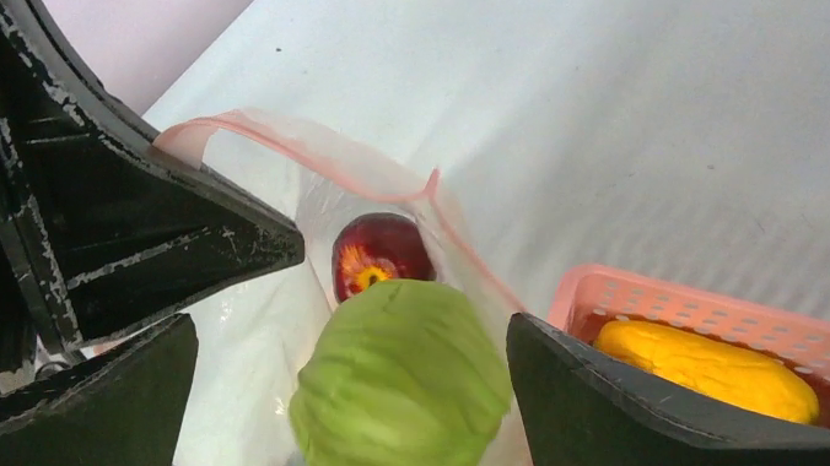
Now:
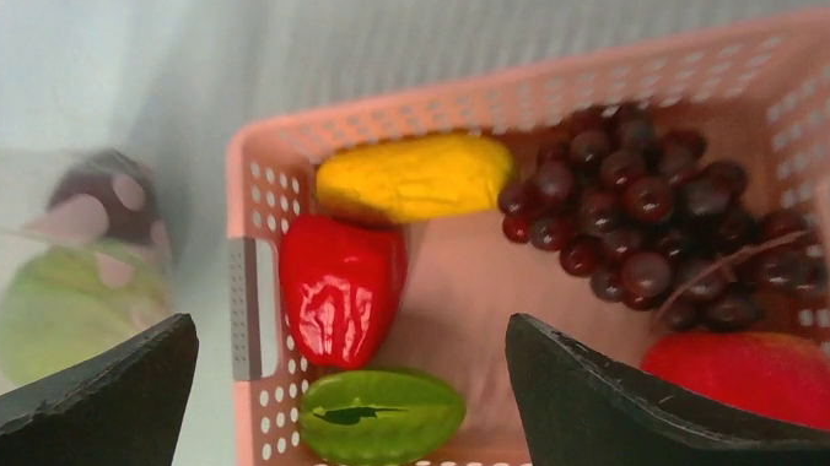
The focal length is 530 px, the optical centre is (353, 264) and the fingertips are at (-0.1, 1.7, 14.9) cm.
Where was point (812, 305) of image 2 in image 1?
out of view
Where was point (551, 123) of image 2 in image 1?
out of view
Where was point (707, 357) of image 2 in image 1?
out of view
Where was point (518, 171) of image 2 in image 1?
[820, 417]
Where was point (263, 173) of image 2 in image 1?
[574, 307]
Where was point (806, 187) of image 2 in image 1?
out of view
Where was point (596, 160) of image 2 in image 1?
out of view
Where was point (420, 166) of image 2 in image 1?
[728, 370]
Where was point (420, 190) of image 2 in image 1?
[719, 391]
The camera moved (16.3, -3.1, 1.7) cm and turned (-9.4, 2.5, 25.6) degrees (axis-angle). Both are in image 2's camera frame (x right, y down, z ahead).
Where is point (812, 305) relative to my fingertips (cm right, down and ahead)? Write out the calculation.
Same point in image 1: out of view, so can't triangulate
Depth: about 24.0 cm
Right of the camera: about 21.1 cm
Down from the camera: about 1.9 cm
From the fingertips = (right, down, depth) - fingertips = (21.1, 1.9, 24.0) - (-0.1, 1.7, 14.9) = (21.2, 0.2, 9.1) cm
Would closing now pinch that exact spot? no
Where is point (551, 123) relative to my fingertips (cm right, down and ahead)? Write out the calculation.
Same point in image 1: out of view, so can't triangulate
Depth: about 29.9 cm
Right of the camera: about 11.3 cm
Down from the camera: about -8.1 cm
From the fingertips = (right, down, depth) - fingertips = (11.3, -8.1, 29.9) - (-0.1, 1.7, 14.9) = (11.4, -9.8, 15.0) cm
Would closing now pinch that exact spot? no
